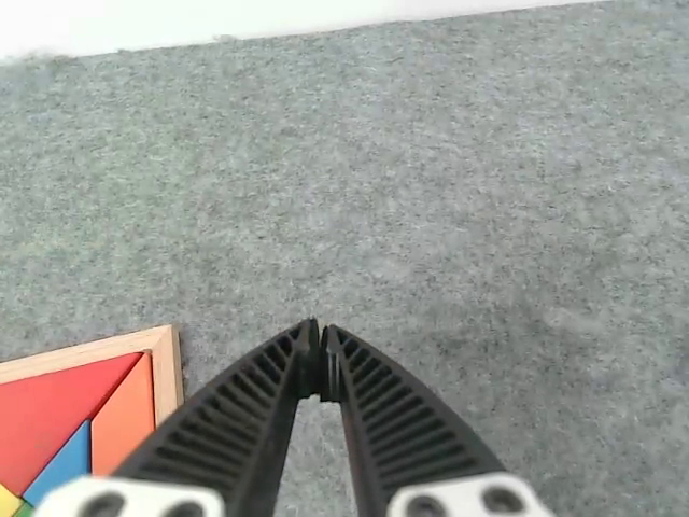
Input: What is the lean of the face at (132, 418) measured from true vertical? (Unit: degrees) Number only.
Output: 89
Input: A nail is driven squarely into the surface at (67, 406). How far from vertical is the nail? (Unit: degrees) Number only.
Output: 2
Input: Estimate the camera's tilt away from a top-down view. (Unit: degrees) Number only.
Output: 31
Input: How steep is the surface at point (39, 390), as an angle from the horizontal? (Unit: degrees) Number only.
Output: 2
